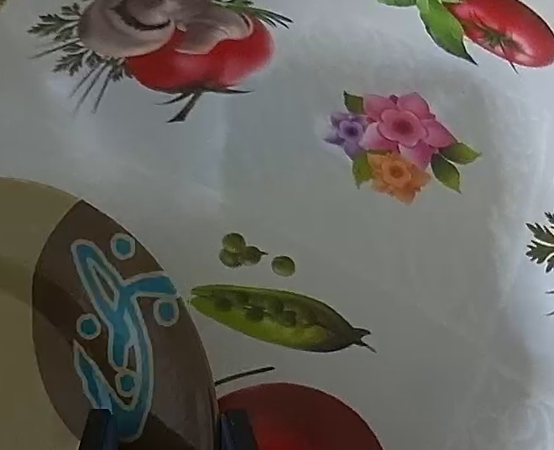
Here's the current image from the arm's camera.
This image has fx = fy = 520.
Is the spot at pixel (527, 126) further away from the camera than the spot at pixel (434, 331)?
1. No 2. Yes
2

Can you measure the spot at pixel (130, 383) to the spot at pixel (72, 209)?
1. 14 cm 2. 7 cm 3. 10 cm 4. 5 cm
4

Given the spot at pixel (82, 207) and the spot at pixel (346, 406), return the one farther from the camera.
1. the spot at pixel (82, 207) 2. the spot at pixel (346, 406)
2

How far from the camera would you say the spot at pixel (72, 209) is?
1. 6 cm 2. 13 cm 3. 9 cm
2

Give an estimate of the distance between the spot at pixel (527, 126) and the spot at pixel (434, 331).
1. 6 cm 2. 11 cm
2

How far off is the spot at pixel (28, 268) from whoever took this picture?
1. 13 cm 2. 18 cm
1

Is it more than 6.6 cm from the camera to the spot at pixel (130, 383)?
1. No 2. Yes
2

